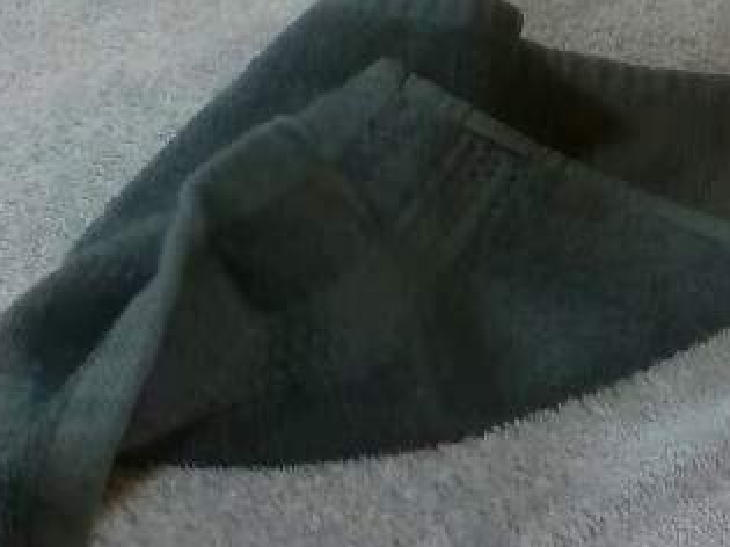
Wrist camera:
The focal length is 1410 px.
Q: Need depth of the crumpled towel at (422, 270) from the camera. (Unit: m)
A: 0.411 metres
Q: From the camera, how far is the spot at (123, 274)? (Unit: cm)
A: 39.6 centimetres
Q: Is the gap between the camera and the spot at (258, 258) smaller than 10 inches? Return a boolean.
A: false
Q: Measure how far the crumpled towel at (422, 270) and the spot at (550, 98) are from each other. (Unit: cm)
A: 8.4 centimetres
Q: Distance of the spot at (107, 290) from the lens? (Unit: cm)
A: 39.5 centimetres
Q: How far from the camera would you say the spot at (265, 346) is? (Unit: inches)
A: 15.5 inches
